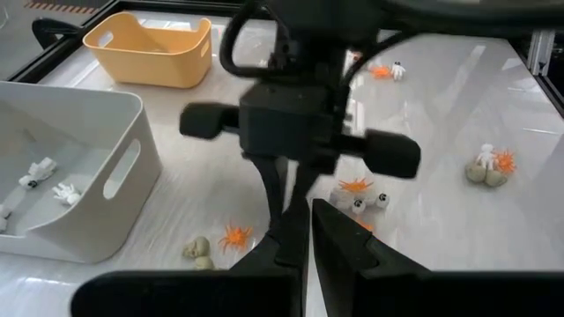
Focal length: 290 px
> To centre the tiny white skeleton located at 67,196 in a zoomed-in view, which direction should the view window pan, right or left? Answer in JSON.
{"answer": "left"}
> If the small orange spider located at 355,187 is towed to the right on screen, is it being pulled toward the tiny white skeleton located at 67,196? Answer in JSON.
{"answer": "no"}
